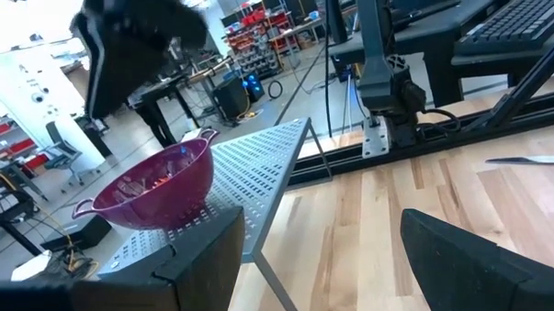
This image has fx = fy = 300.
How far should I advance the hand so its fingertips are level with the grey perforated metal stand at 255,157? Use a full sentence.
To be level with the grey perforated metal stand at 255,157, the gripper must still advance 0.344 meters.
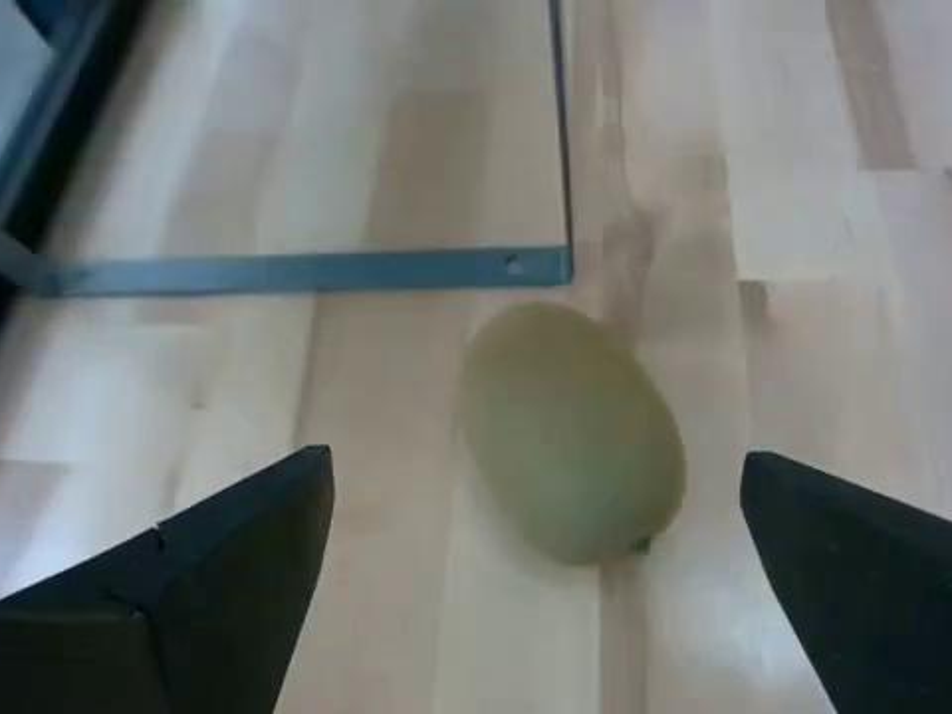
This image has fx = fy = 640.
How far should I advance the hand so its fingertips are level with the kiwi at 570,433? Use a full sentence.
To be level with the kiwi at 570,433, the gripper must still advance 0.044 meters.
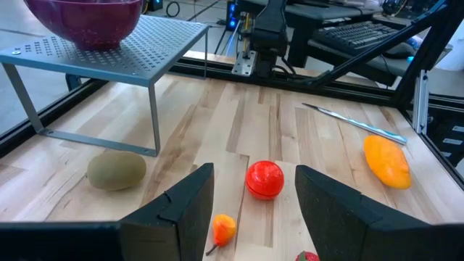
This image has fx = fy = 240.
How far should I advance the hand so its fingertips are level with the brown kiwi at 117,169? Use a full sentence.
To be level with the brown kiwi at 117,169, the gripper must still advance 0.165 meters.
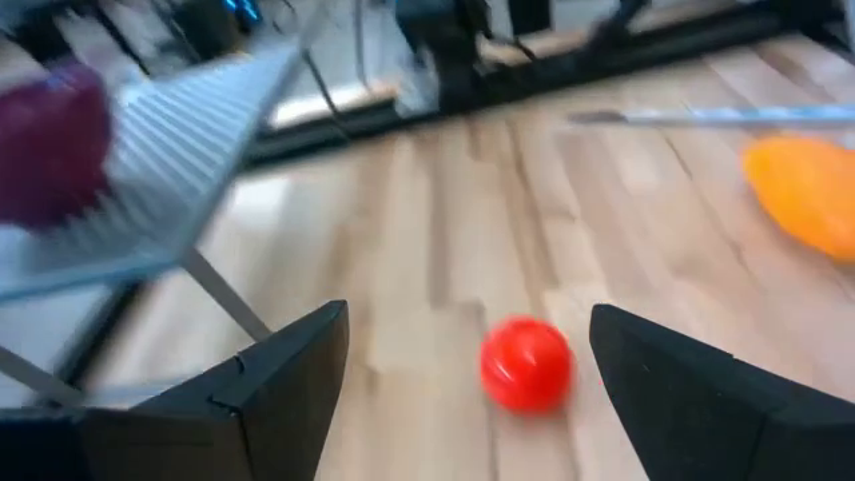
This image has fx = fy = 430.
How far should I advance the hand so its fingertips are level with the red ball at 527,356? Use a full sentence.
To be level with the red ball at 527,356, the gripper must still advance 0.106 meters.
